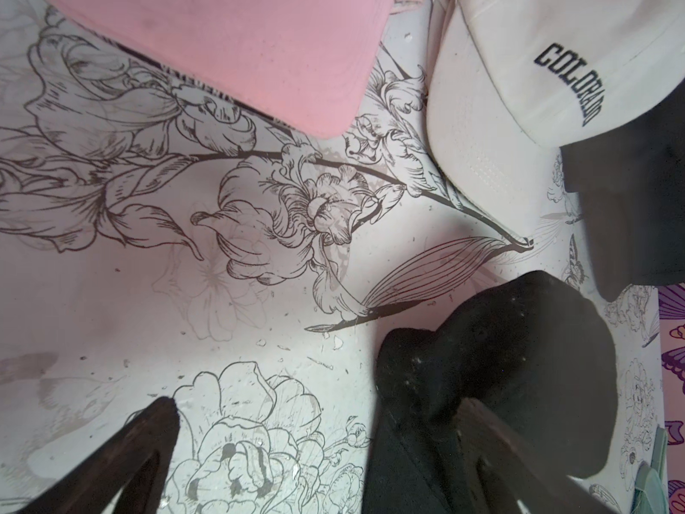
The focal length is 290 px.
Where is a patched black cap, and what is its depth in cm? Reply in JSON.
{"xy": [522, 350], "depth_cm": 14.7}
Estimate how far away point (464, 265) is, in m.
0.240
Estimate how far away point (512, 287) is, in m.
0.171
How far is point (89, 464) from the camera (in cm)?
6.6
